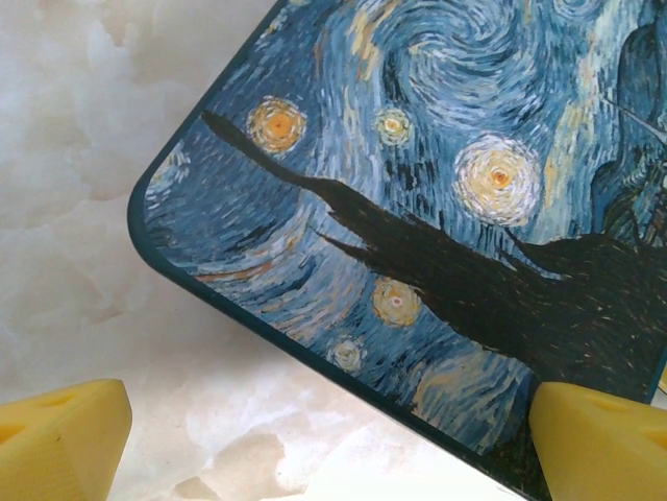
* **point (x=534, y=375) depth estimate (cm):** 9.5
* **dist point (x=21, y=208) to point (x=661, y=120) (cm):** 20.8
* **est. distance point (x=403, y=26) to point (x=124, y=395) (cm):** 11.0
* **3D distance between point (x=620, y=136) and point (x=128, y=286) (cm):** 16.4
* **camera-to-point (x=620, y=136) distance (cm):** 10.9
